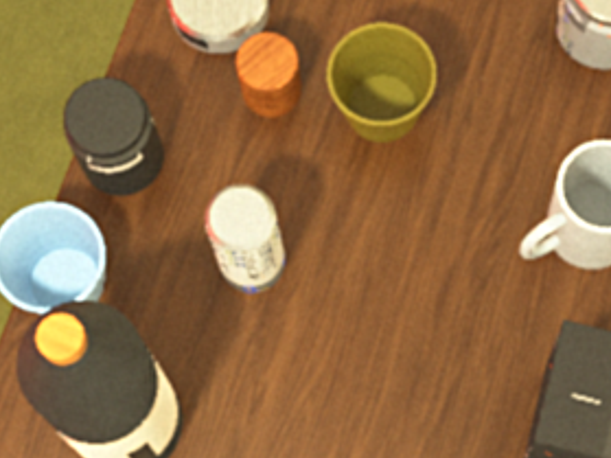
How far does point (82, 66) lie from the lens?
7.321ft

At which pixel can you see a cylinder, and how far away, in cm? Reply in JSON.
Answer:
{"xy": [268, 73], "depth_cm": 146.4}

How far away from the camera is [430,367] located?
145.8 cm

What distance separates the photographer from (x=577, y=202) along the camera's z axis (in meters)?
1.49

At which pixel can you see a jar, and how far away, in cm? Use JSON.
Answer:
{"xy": [112, 136], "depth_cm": 141.1}

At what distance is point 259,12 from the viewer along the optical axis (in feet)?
4.97

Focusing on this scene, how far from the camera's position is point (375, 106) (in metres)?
1.52
